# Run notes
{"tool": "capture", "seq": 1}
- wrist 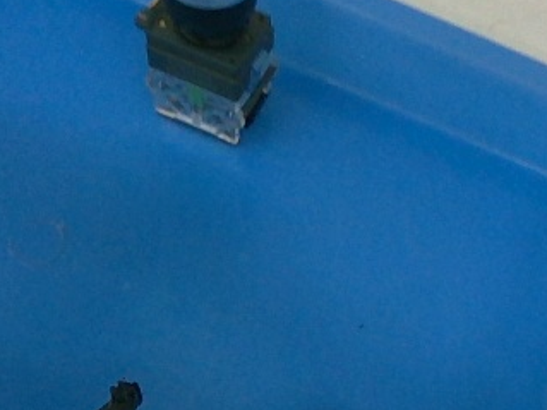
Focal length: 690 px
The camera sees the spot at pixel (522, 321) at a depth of 221 mm.
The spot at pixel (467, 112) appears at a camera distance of 252 mm.
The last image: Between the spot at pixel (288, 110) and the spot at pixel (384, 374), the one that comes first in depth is the spot at pixel (384, 374).
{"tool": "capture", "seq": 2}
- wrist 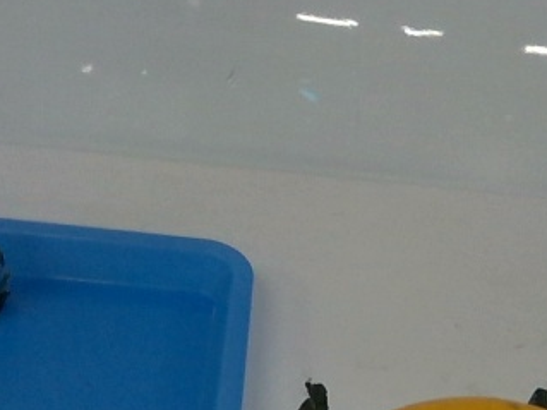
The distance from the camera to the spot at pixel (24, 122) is 637 mm.
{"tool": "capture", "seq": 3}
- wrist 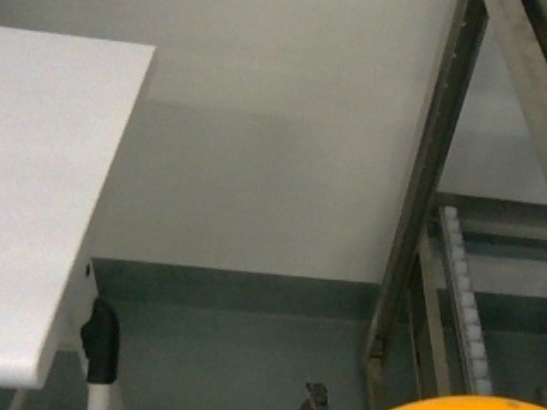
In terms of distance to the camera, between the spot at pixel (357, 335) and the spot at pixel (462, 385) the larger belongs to the spot at pixel (357, 335).
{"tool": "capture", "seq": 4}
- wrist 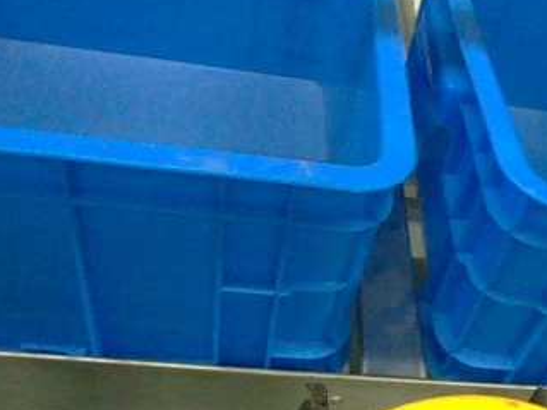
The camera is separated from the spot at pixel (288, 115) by 565 mm.
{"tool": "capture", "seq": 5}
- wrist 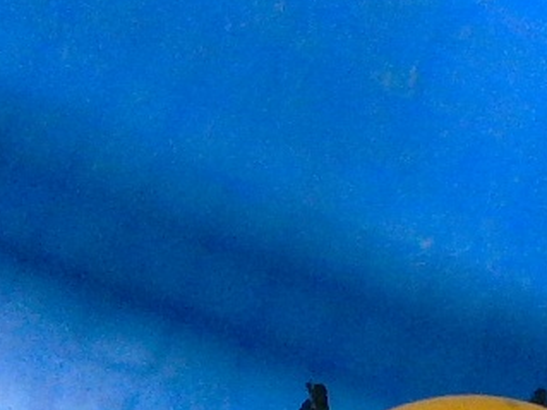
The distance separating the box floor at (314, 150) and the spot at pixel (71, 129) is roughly 71 mm.
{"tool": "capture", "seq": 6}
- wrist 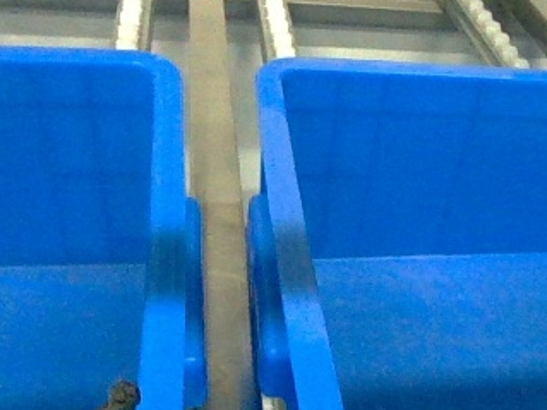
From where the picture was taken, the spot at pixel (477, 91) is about 437 mm away.
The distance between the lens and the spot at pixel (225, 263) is 484 mm.
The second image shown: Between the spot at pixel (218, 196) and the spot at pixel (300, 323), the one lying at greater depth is the spot at pixel (218, 196).
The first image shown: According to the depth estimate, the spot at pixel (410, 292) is 224 mm from the camera.
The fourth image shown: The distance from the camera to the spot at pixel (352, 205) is 292 mm.
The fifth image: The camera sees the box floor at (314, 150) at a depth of 214 mm.
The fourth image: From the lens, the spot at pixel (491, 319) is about 353 mm away.
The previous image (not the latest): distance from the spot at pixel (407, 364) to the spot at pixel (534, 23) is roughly 122 mm
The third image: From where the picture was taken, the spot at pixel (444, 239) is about 1215 mm away.
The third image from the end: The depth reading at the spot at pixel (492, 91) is 342 mm.
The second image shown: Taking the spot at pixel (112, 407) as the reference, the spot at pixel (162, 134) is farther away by 246 mm.
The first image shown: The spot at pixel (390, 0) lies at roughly 254 mm from the camera.
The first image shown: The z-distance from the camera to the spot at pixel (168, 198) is 237 mm.
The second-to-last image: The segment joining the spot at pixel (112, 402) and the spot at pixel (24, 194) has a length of 64 mm.
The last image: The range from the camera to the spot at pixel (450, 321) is 479 mm.
